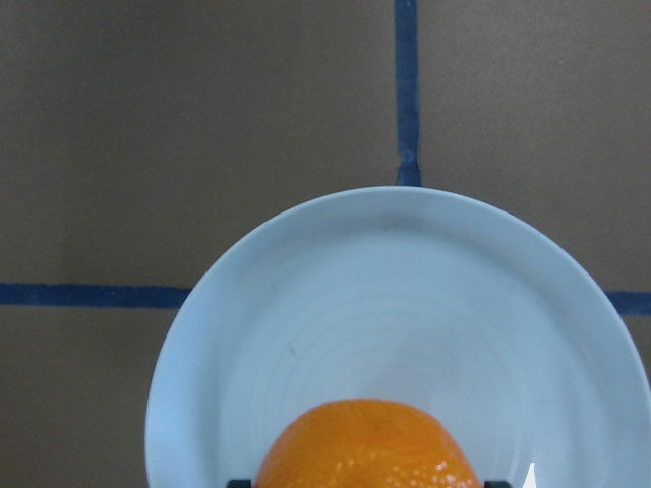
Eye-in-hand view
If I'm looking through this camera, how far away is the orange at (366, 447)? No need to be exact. 14 centimetres
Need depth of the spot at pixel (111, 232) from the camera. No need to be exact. 21 centimetres
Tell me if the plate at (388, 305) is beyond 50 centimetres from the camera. no
